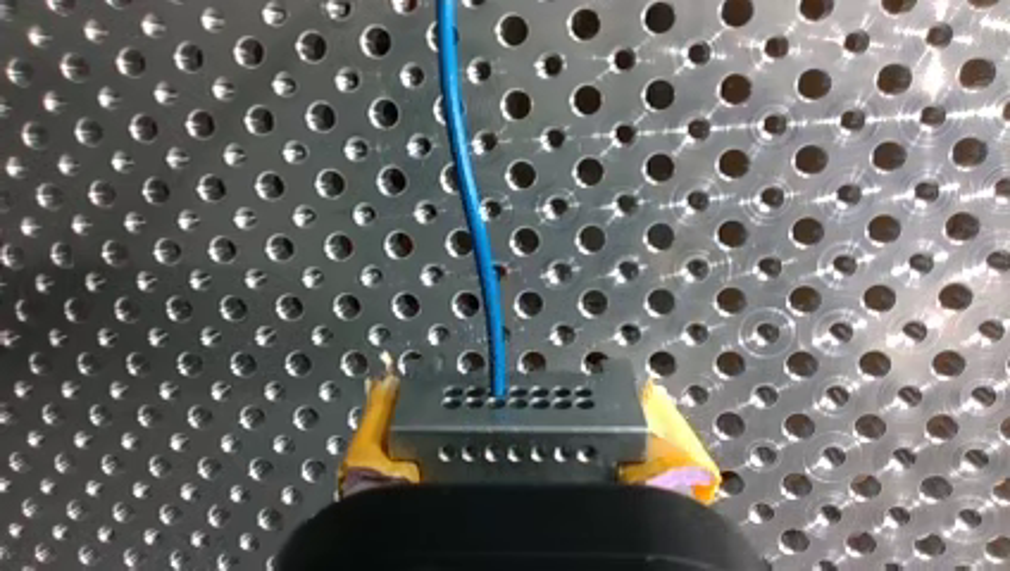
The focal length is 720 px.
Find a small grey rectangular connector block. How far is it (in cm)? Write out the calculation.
Location: (556, 434)
Edges: (390, 433), (645, 420)
Span in pixels = √((645 − 390)² + (433 − 420)²) = 255 px
Physical span ≈ 4.1 cm
Distance = focal length × physical span ÷ span in pixels = 720 × 4.1 ÷ 255 = 11.6 cm
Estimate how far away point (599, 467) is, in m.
0.12
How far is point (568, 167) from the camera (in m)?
0.21
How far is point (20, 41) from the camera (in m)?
0.23
